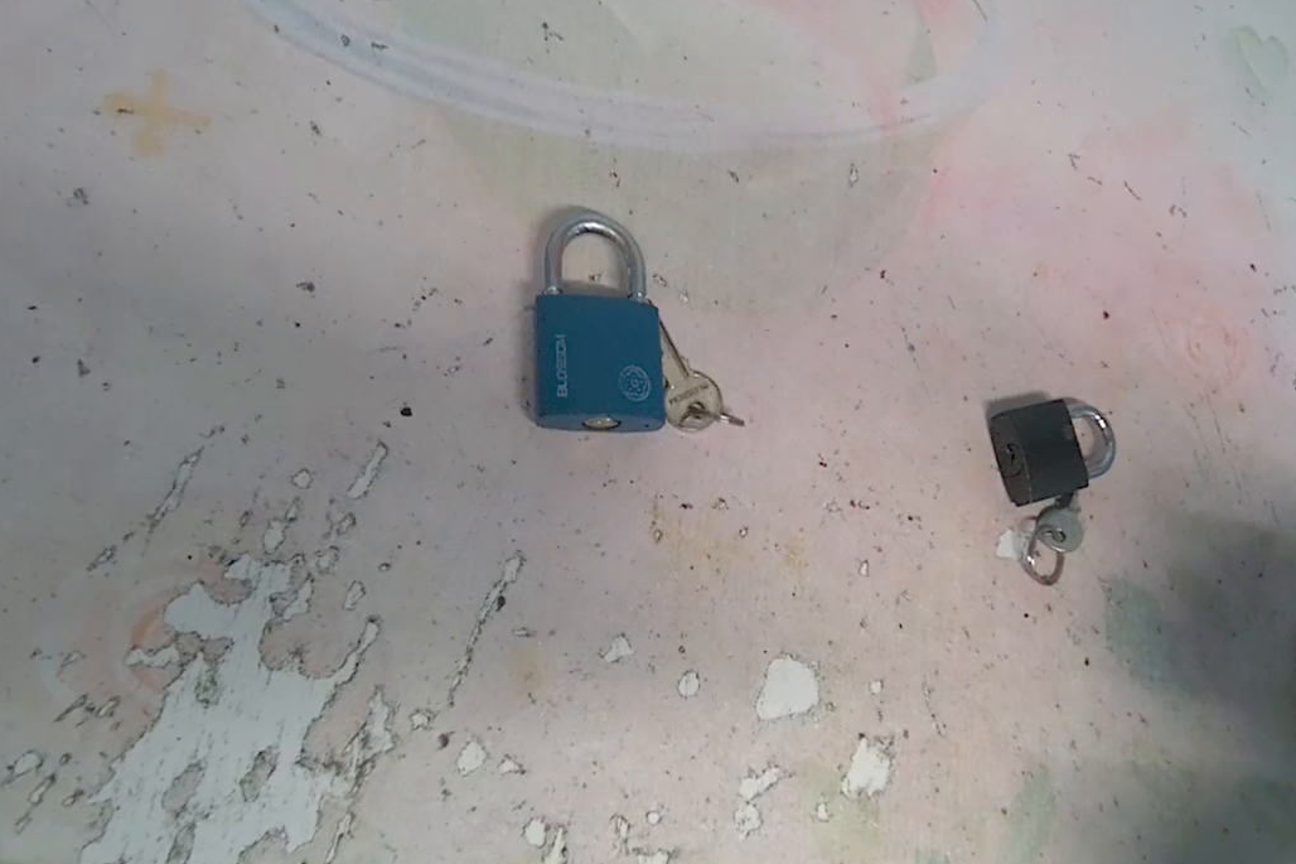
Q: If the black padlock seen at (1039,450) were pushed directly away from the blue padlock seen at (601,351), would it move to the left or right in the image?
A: right
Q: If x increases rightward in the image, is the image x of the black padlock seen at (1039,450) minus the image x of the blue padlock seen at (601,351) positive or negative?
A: positive
